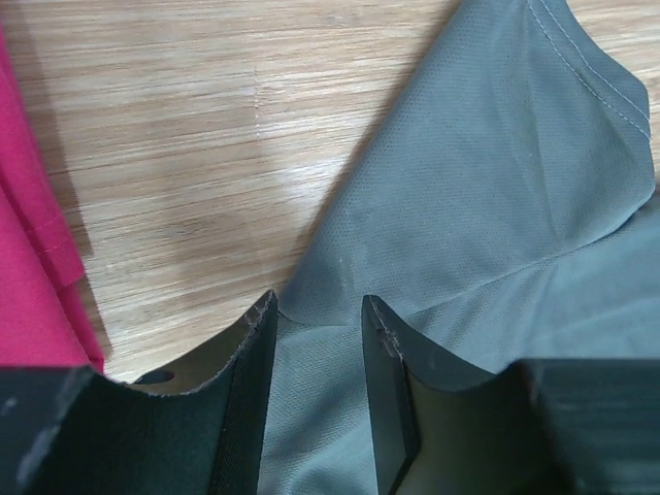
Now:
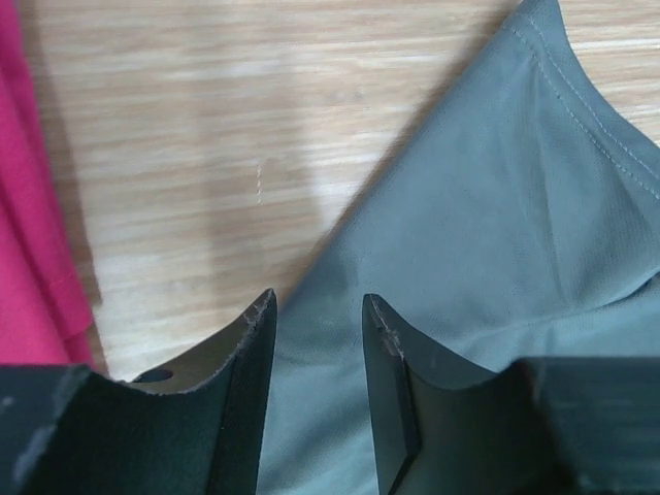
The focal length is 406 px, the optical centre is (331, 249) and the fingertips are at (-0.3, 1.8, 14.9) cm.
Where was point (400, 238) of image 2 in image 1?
[402, 191]
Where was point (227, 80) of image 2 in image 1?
out of view
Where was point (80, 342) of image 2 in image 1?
[74, 295]
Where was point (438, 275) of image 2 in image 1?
[440, 222]
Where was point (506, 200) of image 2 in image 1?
[499, 145]
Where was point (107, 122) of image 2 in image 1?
[83, 43]
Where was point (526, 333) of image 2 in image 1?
[524, 277]
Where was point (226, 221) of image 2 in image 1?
[224, 157]
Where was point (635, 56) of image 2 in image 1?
out of view
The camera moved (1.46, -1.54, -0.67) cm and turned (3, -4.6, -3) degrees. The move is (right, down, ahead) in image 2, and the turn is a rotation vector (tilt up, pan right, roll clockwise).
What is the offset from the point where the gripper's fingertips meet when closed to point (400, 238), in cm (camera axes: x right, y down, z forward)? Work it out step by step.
In image 1: (402, 191)
Lens distortion: small
With the camera's turn undone = (402, 191) rotated by (-3, 4.6, 3) degrees = (438, 216)
Shift in x = 438 - 400 = 38 px
Pixels from centre = 438 - 331 = 107 px
Depth = (focal length × move right - pixels from centre × move ahead) / shift = (406 × 1.46 - 107 × (-0.67)) / 38 = (592.76 - (-71.69)) / 38 = 664.45 / 38 = 17.5 cm
Right of the camera = (x - centre x) × depth / focal length = (400 - 331) × 17.5 / 406 = 3.0 cm
Down from the camera = (y - centre y) × depth / focal length = (238 - 249) × 17.5 / 406 = -0.5 cm
Offset = (right, down, depth) - fingertips = (3.0, -0.5, 17.5) - (-0.3, 1.8, 14.9) = (3.3, -2.3, 2.6) cm
Between the fingers? no
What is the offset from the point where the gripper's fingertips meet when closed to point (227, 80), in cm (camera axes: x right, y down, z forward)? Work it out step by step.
In image 1: out of view, so can't triangulate
Depth ≈ 13.8 cm
Right of the camera = (x - centre x) × depth / focal length = (227 - 331) × 13.8 / 406 = -3.5 cm
Down from the camera = (y - centre y) × depth / focal length = (80 - 249) × 13.8 / 406 = -5.7 cm
Offset = (right, down, depth) - fingertips = (-3.5, -5.7, 13.8) - (-0.3, 1.8, 14.9) = (-3.2, -7.5, -1.1) cm
Between the fingers? no
